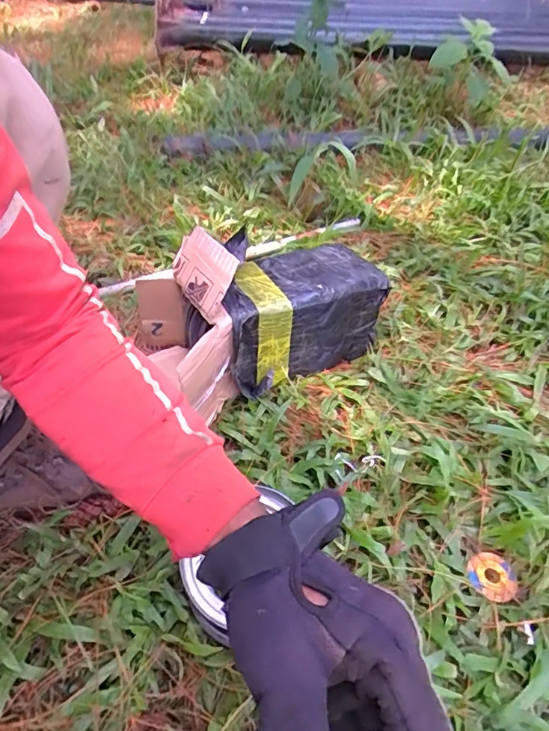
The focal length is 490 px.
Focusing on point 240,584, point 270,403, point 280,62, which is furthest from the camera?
point 280,62

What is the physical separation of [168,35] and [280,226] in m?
1.48

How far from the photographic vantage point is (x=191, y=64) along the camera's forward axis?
201.7 cm

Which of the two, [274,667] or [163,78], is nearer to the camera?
[274,667]

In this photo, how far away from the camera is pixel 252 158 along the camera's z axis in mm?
1313

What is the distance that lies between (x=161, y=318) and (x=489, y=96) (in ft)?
5.53

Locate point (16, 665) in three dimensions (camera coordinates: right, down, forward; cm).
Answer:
(-22.2, 25.8, 42.4)

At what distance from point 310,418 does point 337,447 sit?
69 mm

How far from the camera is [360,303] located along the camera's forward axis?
71.0cm

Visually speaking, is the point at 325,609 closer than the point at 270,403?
Yes

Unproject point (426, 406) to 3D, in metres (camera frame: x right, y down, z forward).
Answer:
(0.214, 0.057, 0.693)

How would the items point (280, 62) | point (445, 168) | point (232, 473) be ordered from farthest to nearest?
1. point (280, 62)
2. point (445, 168)
3. point (232, 473)

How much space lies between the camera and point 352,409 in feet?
2.23

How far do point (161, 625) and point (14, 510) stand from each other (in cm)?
21.2

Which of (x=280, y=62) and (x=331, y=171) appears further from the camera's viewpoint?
(x=280, y=62)

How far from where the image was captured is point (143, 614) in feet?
1.53

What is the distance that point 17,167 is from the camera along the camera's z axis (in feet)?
0.98

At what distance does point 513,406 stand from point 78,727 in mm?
612

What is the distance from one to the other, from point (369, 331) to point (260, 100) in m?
1.25

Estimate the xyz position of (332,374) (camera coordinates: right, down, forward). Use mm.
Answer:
(86, 14, 731)

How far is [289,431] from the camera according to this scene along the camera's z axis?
0.66 metres

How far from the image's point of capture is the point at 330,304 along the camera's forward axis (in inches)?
26.31

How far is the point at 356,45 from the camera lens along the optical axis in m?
2.05
